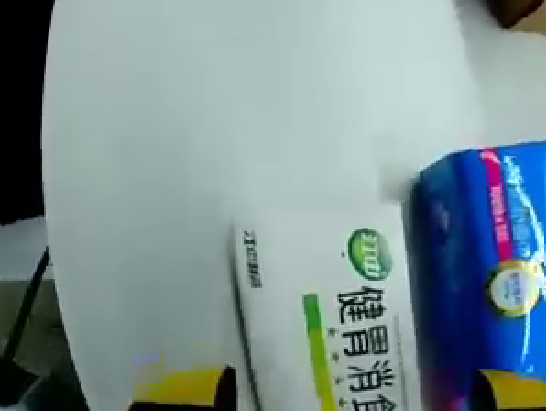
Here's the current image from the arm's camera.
the surface at [173, 107] to the surface at [453, 316] dist: 15.3 centimetres
depth order the surface at [510, 11] vs the surface at [462, 246] - farther: the surface at [510, 11]
distance camera to the surface at [286, 140]: 17.0 centimetres
depth gap the surface at [173, 107] vs the surface at [453, 316]: 4.9 centimetres
distance camera to the surface at [436, 371]: 15.0 centimetres
the surface at [55, 277] depth from viewpoint: 17.9 centimetres
